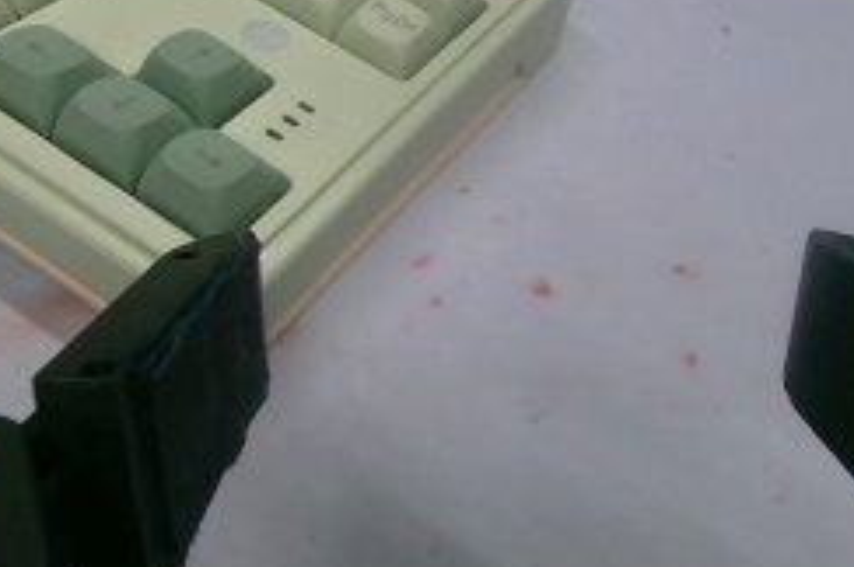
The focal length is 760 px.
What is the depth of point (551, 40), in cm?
21.9
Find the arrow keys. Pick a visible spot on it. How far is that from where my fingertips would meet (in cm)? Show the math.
Where the fingertips would meet: pixel (527, 299), depth ≈ 11.2 cm
Arrow keys: pixel (134, 106), depth ≈ 13.1 cm
Ahead = object depth − fingertip depth = 13.1 − 11.2 = 1.9 cm
Right of the fingertips ≈ -6.6 cm
Down from the fingertips ≈ -3.2 cm
Straight-line distance = √(ahead² + right² + down²) = √(1.9² + (-6.6)² + (-3.2)²) = 7.6 cm
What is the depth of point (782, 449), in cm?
16.3
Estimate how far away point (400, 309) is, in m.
0.16
